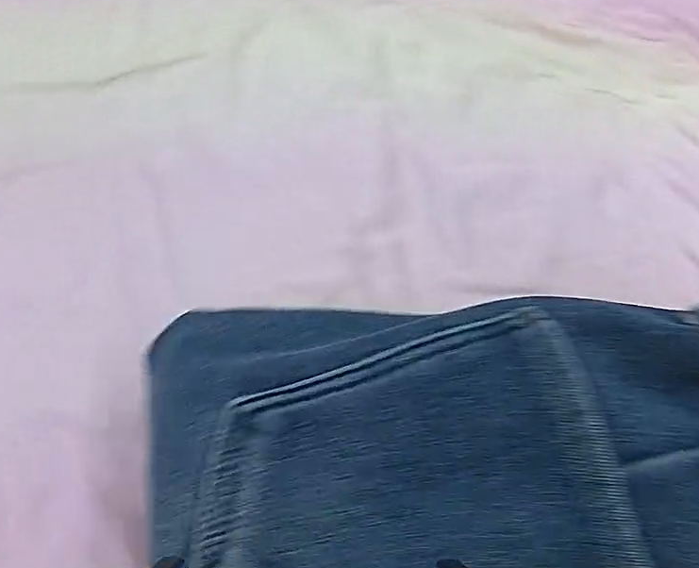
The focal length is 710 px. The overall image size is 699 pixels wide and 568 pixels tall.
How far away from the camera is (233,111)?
0.43 metres

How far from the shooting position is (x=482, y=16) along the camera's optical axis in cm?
62.5

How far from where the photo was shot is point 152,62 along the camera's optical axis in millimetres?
458

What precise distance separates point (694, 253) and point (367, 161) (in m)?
0.24

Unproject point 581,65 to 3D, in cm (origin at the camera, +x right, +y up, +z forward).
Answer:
(21.8, 21.1, 62.2)

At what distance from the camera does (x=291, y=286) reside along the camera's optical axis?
1.123 feet

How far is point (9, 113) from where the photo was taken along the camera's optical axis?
0.39m

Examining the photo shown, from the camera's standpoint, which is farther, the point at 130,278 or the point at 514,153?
the point at 514,153

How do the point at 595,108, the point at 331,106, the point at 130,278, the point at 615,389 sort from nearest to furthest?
1. the point at 615,389
2. the point at 130,278
3. the point at 331,106
4. the point at 595,108

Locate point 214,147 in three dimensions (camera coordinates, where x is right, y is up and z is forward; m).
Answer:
(-0.078, 0.081, 0.406)

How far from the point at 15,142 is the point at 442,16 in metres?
0.39

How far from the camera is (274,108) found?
44.6 cm

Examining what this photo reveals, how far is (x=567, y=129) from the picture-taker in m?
0.53

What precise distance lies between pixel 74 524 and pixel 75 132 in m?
0.25

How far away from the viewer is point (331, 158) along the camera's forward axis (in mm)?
423

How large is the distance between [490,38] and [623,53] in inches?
7.00

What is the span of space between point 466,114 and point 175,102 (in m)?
0.20

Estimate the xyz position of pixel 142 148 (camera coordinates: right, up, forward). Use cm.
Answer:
(-11.7, 8.1, 39.3)

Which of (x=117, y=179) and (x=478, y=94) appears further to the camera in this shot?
(x=478, y=94)

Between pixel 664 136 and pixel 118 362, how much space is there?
0.51m

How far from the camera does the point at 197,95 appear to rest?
44.0 cm

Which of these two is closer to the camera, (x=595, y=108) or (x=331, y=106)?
(x=331, y=106)

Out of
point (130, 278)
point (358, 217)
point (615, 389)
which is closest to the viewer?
point (615, 389)
